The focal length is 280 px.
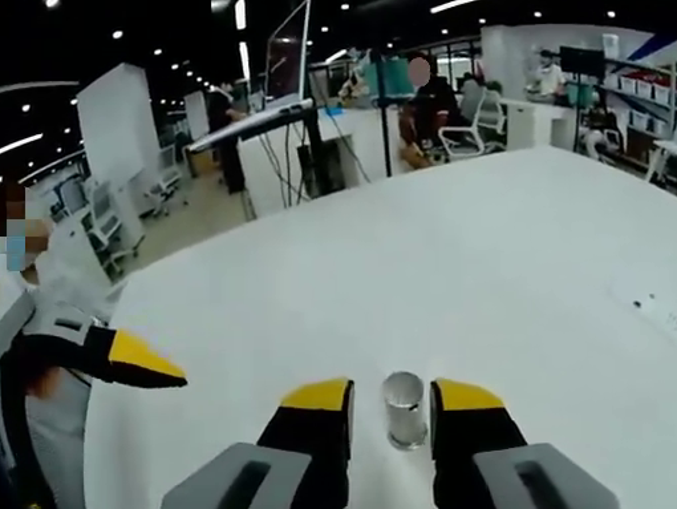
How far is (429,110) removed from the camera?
6.154 ft

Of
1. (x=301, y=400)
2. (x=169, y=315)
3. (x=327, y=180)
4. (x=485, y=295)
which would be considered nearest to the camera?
(x=301, y=400)

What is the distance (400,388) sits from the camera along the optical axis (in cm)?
11.7

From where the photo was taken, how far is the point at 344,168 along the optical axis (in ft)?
6.955

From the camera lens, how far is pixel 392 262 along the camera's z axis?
310 mm

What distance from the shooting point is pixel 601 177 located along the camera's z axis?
17.11 inches

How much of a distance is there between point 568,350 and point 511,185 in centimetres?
37.6

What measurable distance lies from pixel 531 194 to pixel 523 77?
17.503ft

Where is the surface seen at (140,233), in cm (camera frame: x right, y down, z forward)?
(-248.9, -26.3, 286.1)

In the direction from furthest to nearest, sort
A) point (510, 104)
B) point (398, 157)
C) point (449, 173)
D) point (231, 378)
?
1. point (510, 104)
2. point (398, 157)
3. point (449, 173)
4. point (231, 378)

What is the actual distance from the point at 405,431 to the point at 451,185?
44.5 cm

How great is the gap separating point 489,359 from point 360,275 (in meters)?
0.160

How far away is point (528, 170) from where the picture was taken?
0.500m

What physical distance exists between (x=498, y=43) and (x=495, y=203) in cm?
556.8

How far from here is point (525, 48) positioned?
3245mm

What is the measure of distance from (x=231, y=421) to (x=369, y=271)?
20.5 cm

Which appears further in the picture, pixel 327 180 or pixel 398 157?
pixel 398 157

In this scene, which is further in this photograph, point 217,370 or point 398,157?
point 398,157

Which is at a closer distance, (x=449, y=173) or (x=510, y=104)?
(x=449, y=173)

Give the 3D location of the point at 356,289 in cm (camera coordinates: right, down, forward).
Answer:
(1.8, 3.5, 28.5)

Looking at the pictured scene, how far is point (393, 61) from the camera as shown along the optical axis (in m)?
1.413

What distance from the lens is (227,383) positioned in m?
0.210

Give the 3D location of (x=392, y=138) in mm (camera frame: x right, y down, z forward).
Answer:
(379, -857, 1934)
